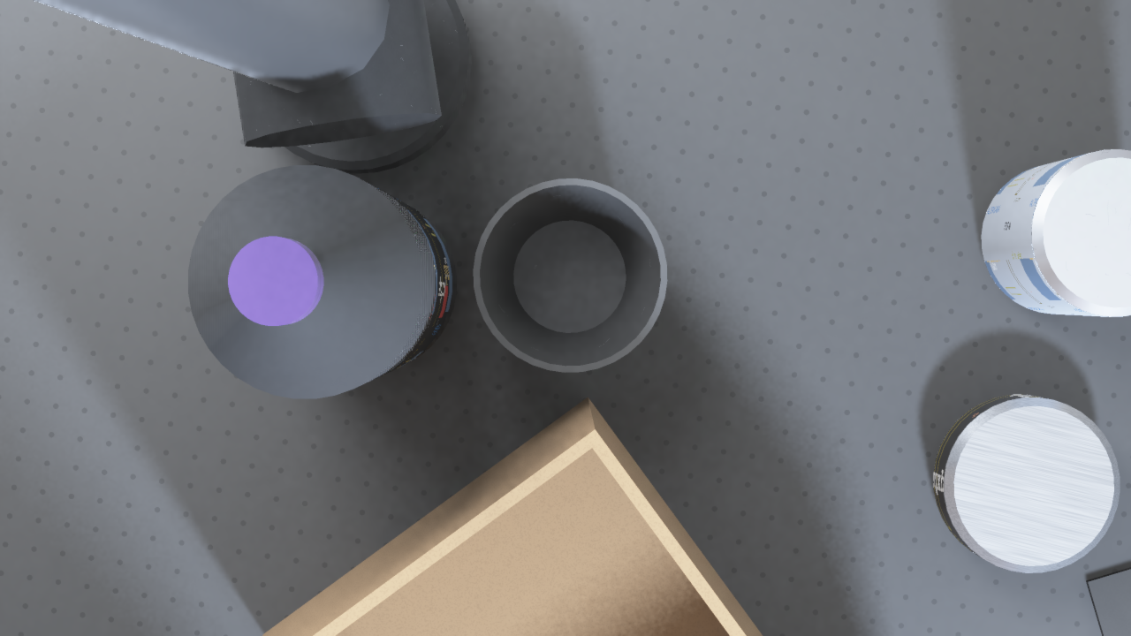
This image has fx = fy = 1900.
the cup how wide -> 8.8 centimetres
Tell me how far into the scene the cup sits, measured from the camera. -> 94.2 centimetres
Is the can at [1065, 236] nearer the camera than the bottle, or is it the reverse? -> The bottle
